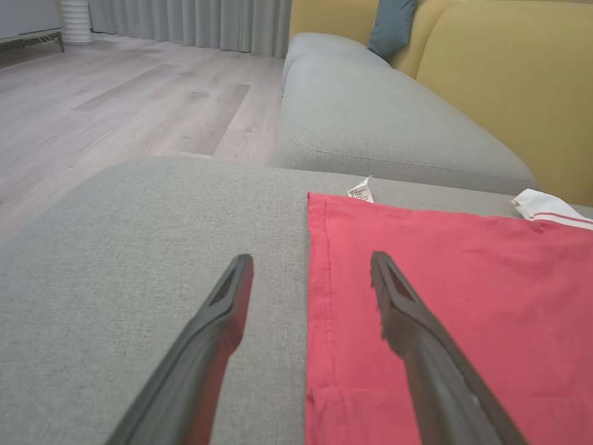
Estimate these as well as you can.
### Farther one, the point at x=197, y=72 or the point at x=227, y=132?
point at x=197, y=72

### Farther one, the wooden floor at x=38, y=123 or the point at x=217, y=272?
wooden floor at x=38, y=123

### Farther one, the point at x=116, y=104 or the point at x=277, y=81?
point at x=277, y=81

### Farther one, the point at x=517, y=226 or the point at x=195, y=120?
point at x=195, y=120

